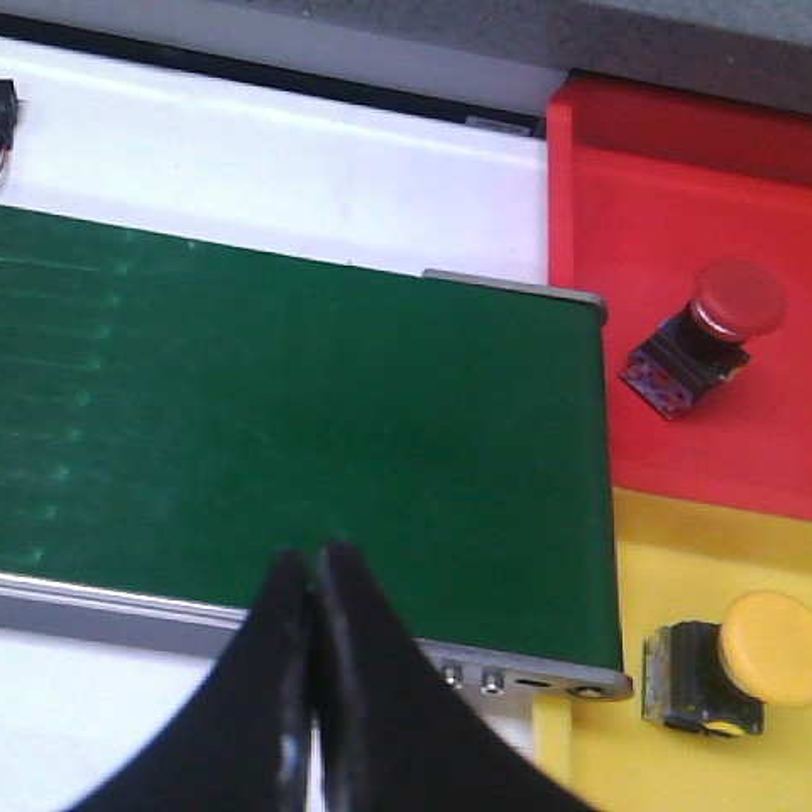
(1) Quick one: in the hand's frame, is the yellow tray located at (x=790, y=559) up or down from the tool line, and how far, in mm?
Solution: down 127 mm
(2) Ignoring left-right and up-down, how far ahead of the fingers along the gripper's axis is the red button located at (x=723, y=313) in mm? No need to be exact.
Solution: 238 mm
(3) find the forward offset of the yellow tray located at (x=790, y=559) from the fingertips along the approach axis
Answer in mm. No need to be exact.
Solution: 219 mm
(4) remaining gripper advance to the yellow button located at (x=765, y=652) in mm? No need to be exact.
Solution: 130 mm
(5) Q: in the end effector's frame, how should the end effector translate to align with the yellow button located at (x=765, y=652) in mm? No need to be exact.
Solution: right 144 mm and down 106 mm
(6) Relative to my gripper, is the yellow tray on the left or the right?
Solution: right
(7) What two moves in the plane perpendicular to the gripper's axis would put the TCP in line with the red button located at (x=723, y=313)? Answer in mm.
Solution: right 165 mm and down 23 mm
